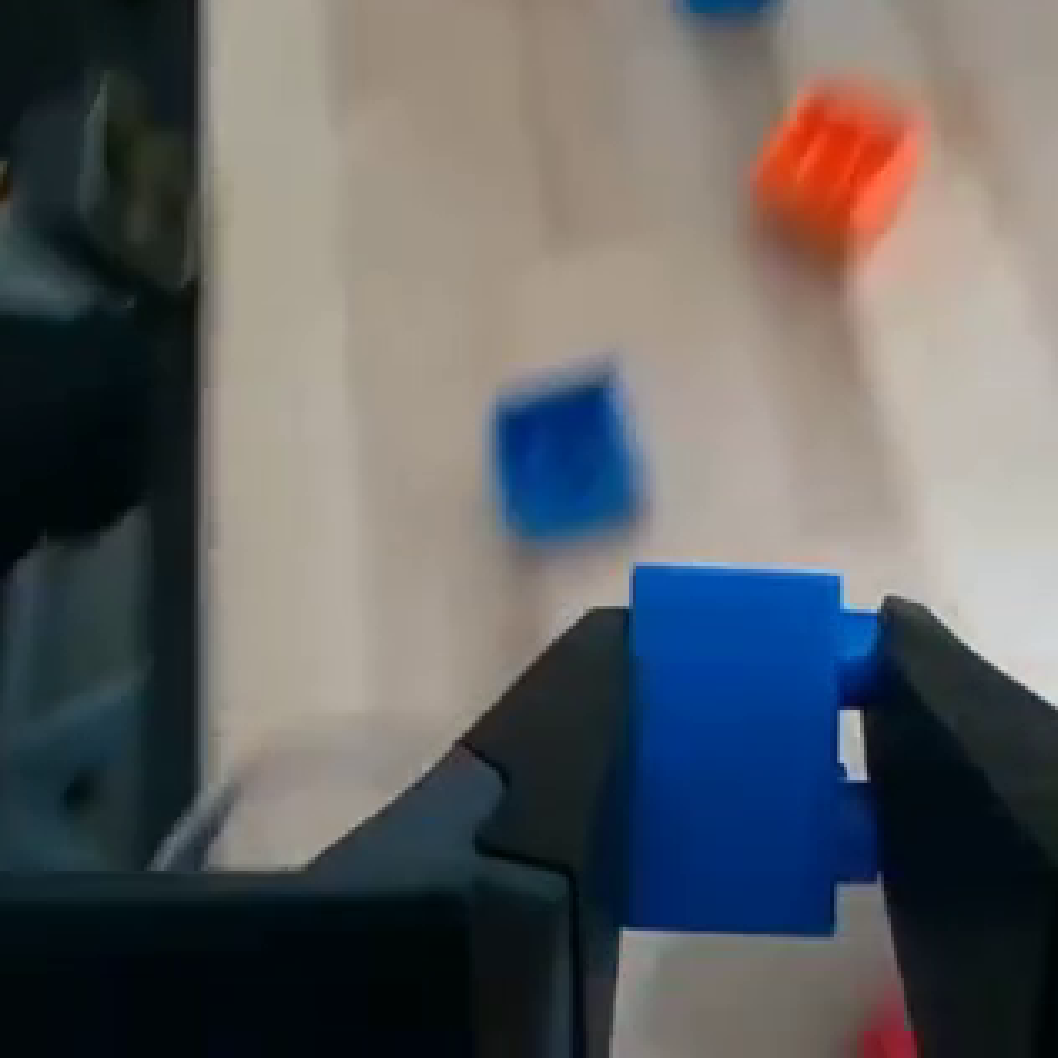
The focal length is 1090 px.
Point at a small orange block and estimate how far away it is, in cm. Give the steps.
Position in the image: (842, 155)
Opposite edges: (801, 239), (873, 95)
Size in the image = sqrt((873 - 801)^2 + (239 - 95)^2) = 161 px
True size: about 4.0 cm
Depth = focal length * true size / size in the image = 1090 * 4.0 / 161 = 27.1 cm
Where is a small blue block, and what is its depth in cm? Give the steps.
Position in the image: (751, 828)
Opposite edges: (749, 931), (753, 570)
Size in the image = sqrt((753 - 749)^2 + (931 - 570)^2) = 361 px
True size: about 3.0 cm
Depth = focal length * true size / size in the image = 1090 * 3.0 / 361 = 9.1 cm
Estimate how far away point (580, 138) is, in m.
0.323
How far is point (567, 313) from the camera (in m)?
0.301
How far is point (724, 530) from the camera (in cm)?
26.8
